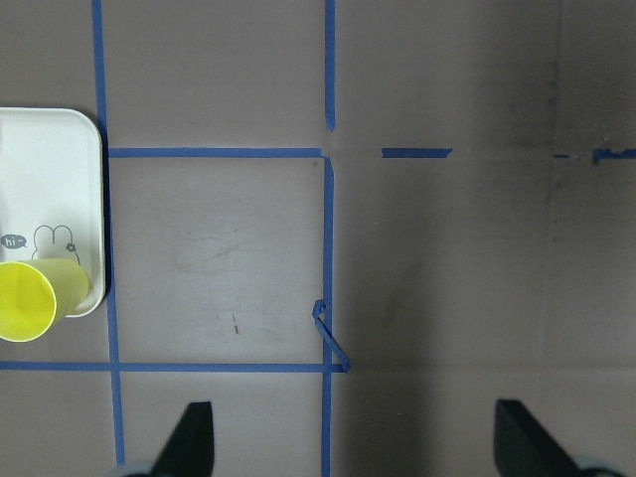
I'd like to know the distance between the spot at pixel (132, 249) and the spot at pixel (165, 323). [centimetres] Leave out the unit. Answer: 8.9
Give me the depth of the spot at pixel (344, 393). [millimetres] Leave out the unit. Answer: 522
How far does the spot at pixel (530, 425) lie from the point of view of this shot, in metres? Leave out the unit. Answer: 0.126
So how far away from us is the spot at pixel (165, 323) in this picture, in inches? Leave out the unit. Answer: 20.1
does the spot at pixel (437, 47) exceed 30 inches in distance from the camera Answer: No
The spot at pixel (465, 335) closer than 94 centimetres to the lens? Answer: Yes
